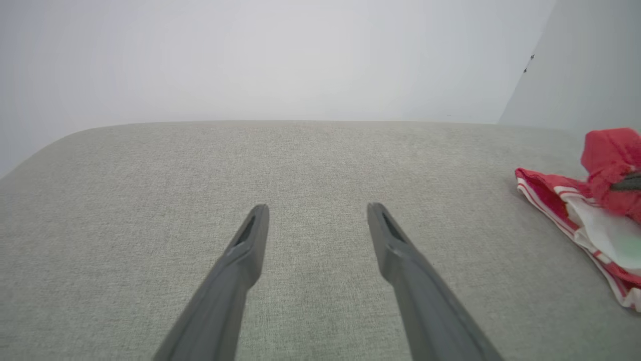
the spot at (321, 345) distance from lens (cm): 15.9
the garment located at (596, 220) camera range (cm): 21.4
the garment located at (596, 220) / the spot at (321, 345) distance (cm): 26.7
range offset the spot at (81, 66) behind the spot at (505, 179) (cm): 16.6
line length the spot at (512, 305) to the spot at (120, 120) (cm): 72.8
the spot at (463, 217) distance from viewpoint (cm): 24.9
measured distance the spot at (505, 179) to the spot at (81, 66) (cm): 76.1
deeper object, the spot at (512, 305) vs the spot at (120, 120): spot at (120, 120)
